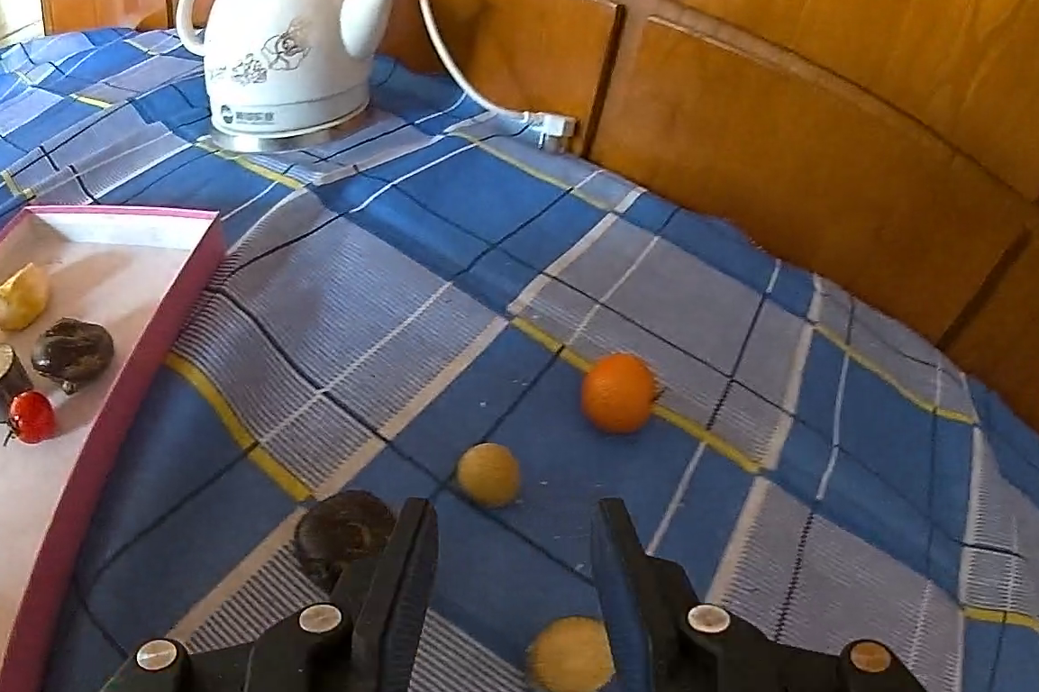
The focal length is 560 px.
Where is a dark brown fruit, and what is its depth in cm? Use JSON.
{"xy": [342, 533], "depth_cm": 19.7}
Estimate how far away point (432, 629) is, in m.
0.201
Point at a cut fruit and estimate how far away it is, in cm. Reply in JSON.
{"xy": [570, 657], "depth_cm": 18.1}
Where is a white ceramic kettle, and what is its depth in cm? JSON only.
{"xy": [284, 42], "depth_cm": 34.3}
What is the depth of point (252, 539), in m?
0.207
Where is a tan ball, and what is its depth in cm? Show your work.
Position in the image: (487, 476)
Endpoints: (453, 475), (520, 475)
Span in pixels = 520 - 453 = 67 px
True span: about 2.9 cm
Depth = focal length * true span / span in pixels = 560 * 2.9 / 67 = 24.2 cm
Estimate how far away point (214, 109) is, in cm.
39.4
